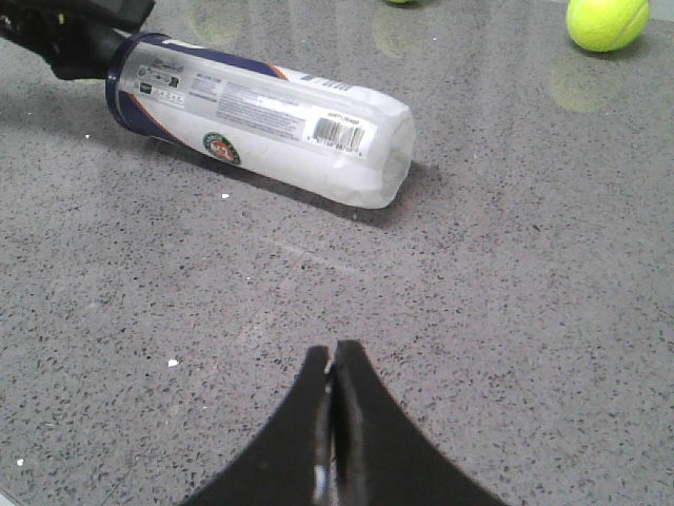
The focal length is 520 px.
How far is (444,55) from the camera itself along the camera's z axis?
49.7 centimetres

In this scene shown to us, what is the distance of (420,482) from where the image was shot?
65 millimetres

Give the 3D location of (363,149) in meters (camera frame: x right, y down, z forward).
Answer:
(0.018, -0.054, 0.306)

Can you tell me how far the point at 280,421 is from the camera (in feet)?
0.27

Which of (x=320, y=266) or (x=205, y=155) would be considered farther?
(x=205, y=155)

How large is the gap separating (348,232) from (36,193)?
8.99 inches

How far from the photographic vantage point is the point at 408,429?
0.259 feet

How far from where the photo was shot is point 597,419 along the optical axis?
0.25 metres

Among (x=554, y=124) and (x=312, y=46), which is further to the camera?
(x=312, y=46)

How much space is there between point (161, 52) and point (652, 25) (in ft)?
1.56

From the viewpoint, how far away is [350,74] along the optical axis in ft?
1.57

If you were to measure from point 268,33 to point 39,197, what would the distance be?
0.29 meters

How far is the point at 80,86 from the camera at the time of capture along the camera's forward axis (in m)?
0.48

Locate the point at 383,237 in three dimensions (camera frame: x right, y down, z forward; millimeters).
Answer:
(32, -2, 335)

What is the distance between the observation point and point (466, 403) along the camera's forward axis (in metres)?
0.26

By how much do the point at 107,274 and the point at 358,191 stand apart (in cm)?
16.3

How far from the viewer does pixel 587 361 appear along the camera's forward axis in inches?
10.60

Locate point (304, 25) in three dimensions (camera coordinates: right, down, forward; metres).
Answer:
(-0.030, -0.227, 0.551)

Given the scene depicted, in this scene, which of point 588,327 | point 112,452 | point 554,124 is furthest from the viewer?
point 554,124

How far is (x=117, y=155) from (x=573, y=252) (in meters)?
0.33

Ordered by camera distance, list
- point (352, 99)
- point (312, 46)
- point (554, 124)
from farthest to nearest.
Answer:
1. point (312, 46)
2. point (554, 124)
3. point (352, 99)

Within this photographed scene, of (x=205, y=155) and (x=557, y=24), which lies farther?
(x=557, y=24)

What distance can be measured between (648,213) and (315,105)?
0.23 metres
